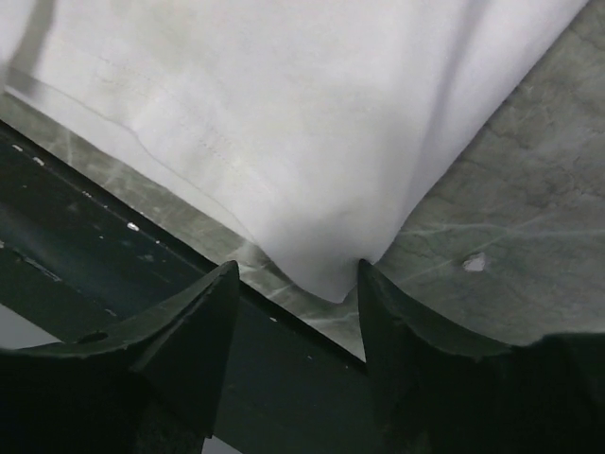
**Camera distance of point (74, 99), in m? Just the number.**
0.150

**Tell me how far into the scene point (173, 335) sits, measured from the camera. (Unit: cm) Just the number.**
8.1

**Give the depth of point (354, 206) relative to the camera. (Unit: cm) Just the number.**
13.0

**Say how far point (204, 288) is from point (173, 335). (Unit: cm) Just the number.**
3.1

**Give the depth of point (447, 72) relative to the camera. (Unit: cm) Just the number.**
10.0

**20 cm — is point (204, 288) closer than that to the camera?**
Yes.

